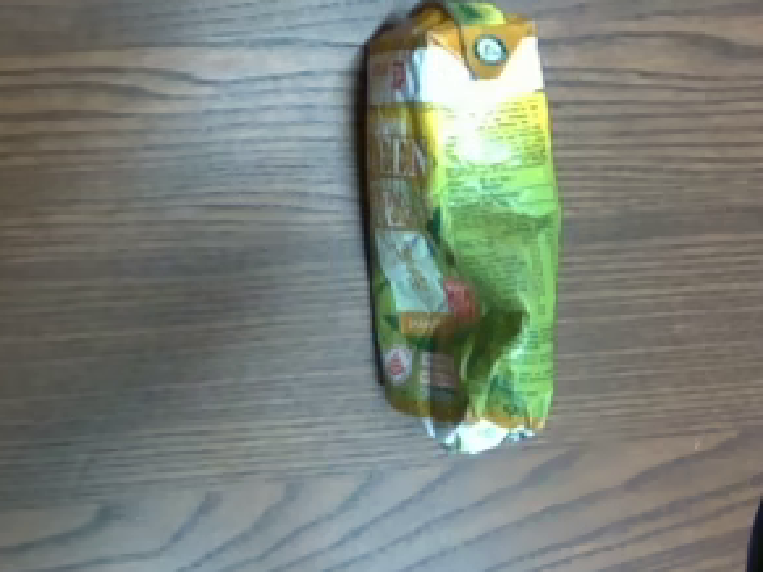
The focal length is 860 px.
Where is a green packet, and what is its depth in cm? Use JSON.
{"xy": [460, 229], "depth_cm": 25.9}
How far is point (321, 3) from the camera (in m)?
0.296
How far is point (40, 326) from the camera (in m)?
0.297
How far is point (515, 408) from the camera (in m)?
0.263
